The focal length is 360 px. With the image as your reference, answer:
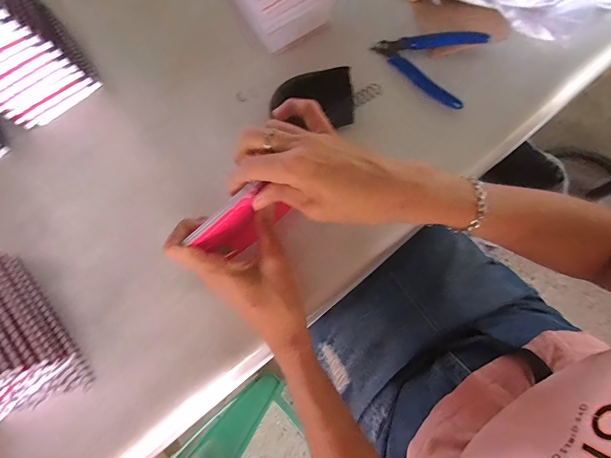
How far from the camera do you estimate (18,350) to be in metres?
0.309

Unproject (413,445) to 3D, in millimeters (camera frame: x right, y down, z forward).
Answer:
(114, 227, 375)

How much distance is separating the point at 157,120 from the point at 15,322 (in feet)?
0.789

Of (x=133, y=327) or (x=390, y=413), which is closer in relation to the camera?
(x=133, y=327)

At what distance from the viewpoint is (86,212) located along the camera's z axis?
15.93 inches

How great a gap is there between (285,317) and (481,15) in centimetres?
38.6

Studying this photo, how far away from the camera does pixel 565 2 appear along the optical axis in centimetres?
35.5

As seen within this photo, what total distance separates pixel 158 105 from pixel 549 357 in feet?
1.643

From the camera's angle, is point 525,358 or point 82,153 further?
point 82,153

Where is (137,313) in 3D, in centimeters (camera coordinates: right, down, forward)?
(-16.2, 8.2, 36.4)

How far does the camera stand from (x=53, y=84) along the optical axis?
0.404 m

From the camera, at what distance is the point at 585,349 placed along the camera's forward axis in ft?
1.167

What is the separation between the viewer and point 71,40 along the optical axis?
44.6 cm

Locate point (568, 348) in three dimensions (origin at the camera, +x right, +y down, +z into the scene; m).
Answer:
(0.268, 0.122, 0.355)

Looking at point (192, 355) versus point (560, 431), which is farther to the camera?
point (192, 355)

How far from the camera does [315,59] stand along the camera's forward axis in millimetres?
407

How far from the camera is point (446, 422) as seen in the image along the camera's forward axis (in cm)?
35.9

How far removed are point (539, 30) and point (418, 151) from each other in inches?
6.85

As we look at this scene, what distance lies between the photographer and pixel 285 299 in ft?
0.990

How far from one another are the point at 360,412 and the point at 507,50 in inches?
18.23

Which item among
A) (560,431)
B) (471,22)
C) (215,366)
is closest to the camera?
(560,431)

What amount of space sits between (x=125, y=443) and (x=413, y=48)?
486 mm

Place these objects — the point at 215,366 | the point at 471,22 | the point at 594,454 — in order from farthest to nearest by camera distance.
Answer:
the point at 471,22 > the point at 215,366 > the point at 594,454
